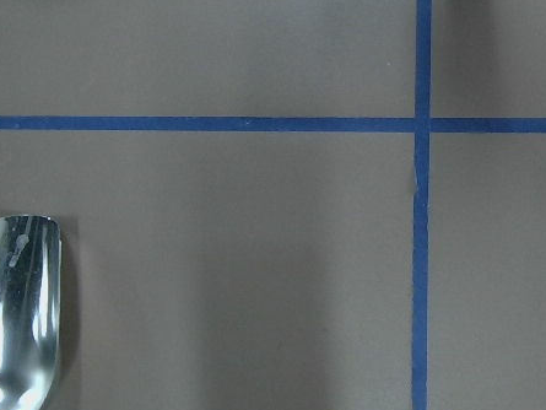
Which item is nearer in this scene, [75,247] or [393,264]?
[393,264]

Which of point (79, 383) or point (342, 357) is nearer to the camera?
point (342, 357)

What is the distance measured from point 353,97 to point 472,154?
3.44 inches

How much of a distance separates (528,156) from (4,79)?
14.61 inches

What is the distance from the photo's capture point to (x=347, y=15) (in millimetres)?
378

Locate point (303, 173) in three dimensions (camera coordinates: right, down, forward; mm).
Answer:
(21, -21, 385)

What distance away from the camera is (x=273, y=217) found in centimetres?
38.8

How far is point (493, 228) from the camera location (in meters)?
0.365

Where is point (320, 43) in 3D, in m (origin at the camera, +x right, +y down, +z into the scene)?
(0.033, -0.110, 0.381)

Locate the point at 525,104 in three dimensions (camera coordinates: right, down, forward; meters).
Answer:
(0.166, -0.065, 0.360)

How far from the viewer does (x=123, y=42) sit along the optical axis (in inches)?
15.91

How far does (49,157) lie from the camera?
414mm

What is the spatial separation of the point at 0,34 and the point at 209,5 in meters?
0.157

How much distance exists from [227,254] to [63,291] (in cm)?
12.1

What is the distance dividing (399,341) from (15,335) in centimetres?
25.3

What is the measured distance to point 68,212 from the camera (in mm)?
413

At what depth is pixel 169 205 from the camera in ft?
1.313

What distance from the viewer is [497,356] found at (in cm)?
36.5

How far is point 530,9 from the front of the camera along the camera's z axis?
35.9 cm

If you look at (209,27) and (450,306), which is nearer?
(450,306)

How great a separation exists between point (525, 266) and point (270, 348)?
0.177 meters
